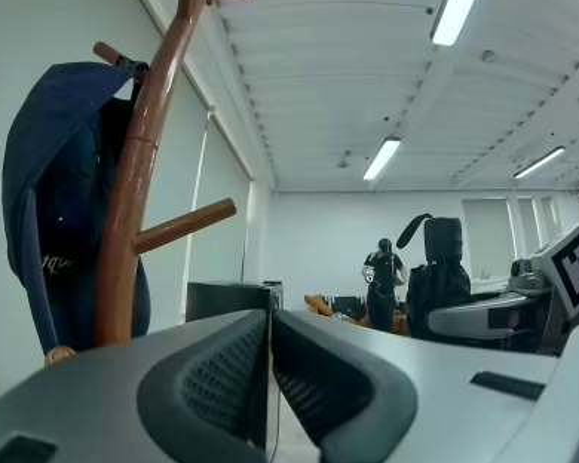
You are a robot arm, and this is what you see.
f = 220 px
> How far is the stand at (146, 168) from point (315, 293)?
about 13.8 ft
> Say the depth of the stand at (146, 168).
about 0.5 ft
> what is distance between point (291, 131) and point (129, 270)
about 10.3 ft
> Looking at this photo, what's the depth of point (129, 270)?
about 0.5 ft
